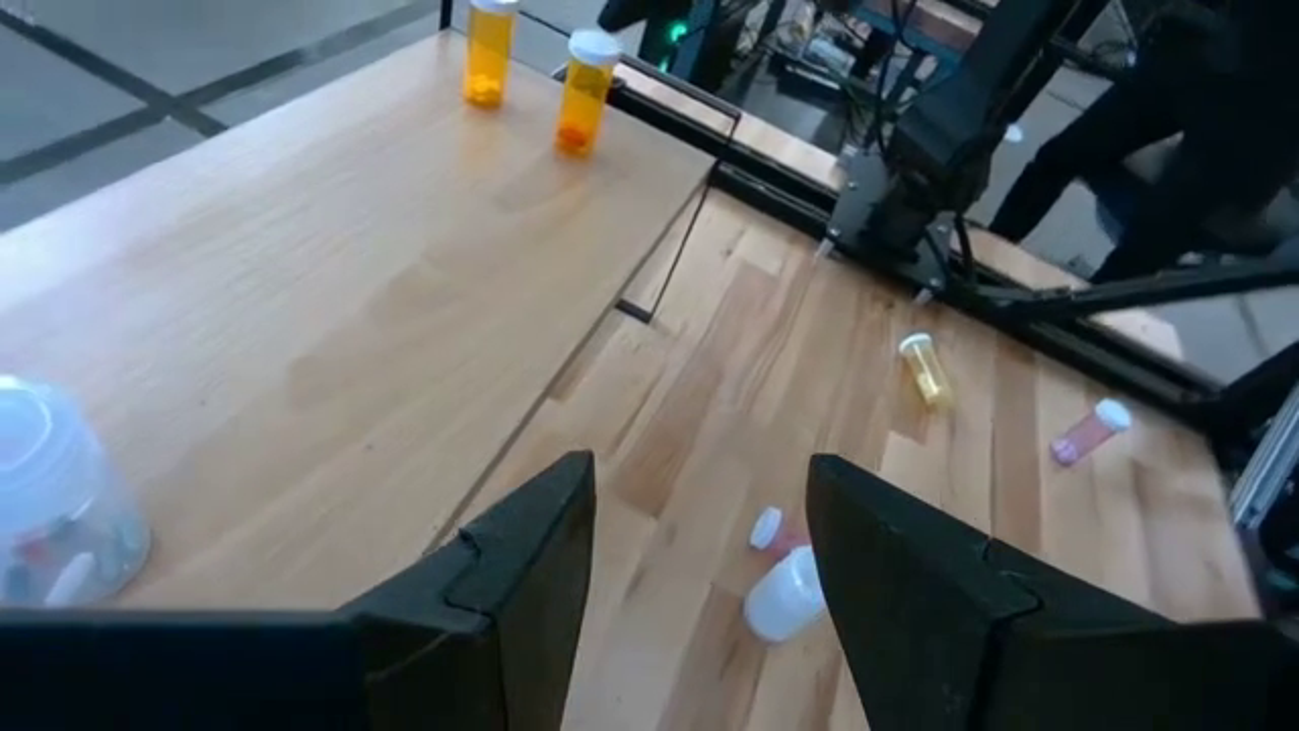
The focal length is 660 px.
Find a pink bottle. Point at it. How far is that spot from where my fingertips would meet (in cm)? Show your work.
Where the fingertips would meet: pixel (714, 485), depth ≈ 11.0 cm
Pink bottle: pixel (1107, 423), depth ≈ 50.7 cm
Forward = object depth − fingertip depth = 50.7 − 11.0 = 39.7 cm
Right of the fingertips ≈ 34.4 cm
Down from the fingertips ≈ 2.2 cm
Straight-line distance = √(forward² + right² + down²) = √(39.7² + 34.4² + 2.2²) = 52.6 cm
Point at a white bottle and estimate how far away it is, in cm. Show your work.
Position in the image: (786, 600)
Edge pixels: (767, 574), (813, 620)
Apparent size = √((813 − 767)² + (620 − 574)²) = 65 px
Real size ≈ 3.3 cm
Depth = focal length × real size / apparent size = 660 × 3.3 / 65 = 33.5 cm
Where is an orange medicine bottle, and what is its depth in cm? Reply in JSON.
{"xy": [593, 47], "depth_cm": 33.5}
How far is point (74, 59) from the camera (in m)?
1.722
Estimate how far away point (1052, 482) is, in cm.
52.7
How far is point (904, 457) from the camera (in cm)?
49.8
